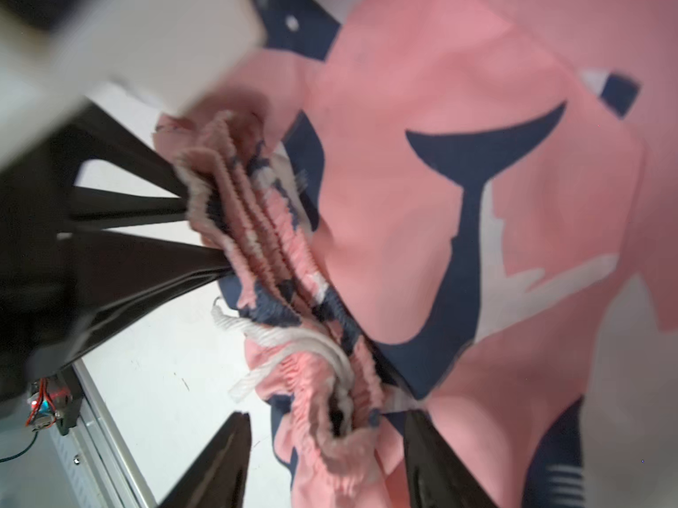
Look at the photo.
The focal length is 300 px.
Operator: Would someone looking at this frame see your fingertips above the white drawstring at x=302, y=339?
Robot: No.
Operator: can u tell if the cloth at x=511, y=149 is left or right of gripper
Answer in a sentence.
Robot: To bring the tool in line with the cloth at x=511, y=149, nudge it right.
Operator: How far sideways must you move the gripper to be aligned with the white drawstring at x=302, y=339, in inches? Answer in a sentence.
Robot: Measured left/right from the fingertips, the white drawstring at x=302, y=339 sits 0.3 inches left.
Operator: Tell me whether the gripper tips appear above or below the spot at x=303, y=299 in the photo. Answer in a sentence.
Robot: The gripper tips appear below the spot at x=303, y=299 in the photo.
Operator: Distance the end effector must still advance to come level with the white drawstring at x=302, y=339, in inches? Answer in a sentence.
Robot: The gripper's remaining advance to be level with the white drawstring at x=302, y=339 is 1.4 inches.
